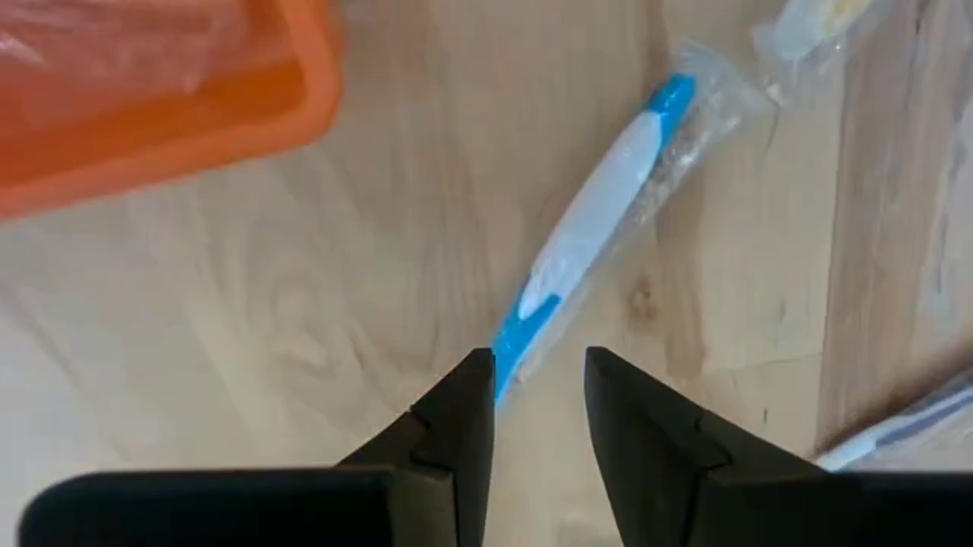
**the blue toothbrush relative to the jaws, all three axes please
[m]**
Right by 0.016 meters, up by 0.019 meters, forward by 0.029 meters.

**What translation of the gripper, in its own frame, lands the fingertips on the orange bin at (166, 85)?
A) left by 0.087 meters, up by 0.059 meters, forward by 0.027 meters
B) right by 0.087 meters, down by 0.059 meters, forward by 0.027 meters
C) right by 0.087 meters, up by 0.059 meters, forward by 0.027 meters
D) left by 0.087 meters, down by 0.059 meters, forward by 0.027 meters**
A

